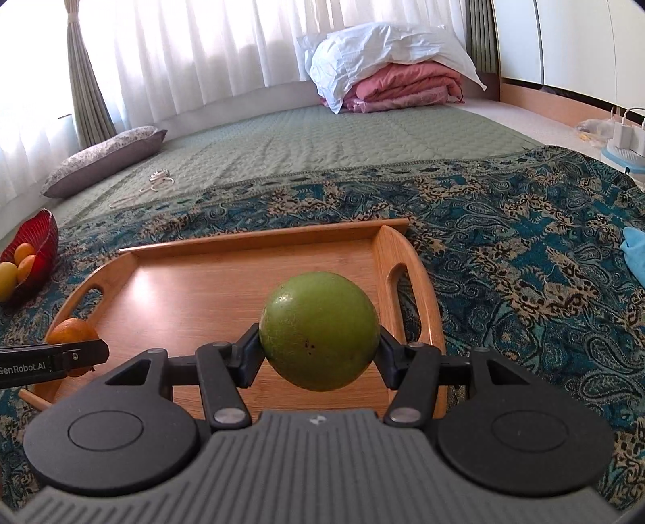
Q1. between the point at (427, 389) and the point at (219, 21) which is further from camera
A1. The point at (219, 21), it's more distant.

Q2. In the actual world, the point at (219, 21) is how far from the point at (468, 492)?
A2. Around 175 centimetres, point to point.

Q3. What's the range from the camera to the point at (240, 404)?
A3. About 6 centimetres.

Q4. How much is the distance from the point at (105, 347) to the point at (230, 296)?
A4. They're about 13 centimetres apart.

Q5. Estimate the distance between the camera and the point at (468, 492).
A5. That's 3 centimetres.

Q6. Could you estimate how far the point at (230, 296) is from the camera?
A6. Its depth is about 28 centimetres.

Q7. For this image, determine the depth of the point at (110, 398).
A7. Roughly 5 centimetres.

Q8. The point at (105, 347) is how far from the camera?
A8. The depth is 17 centimetres.

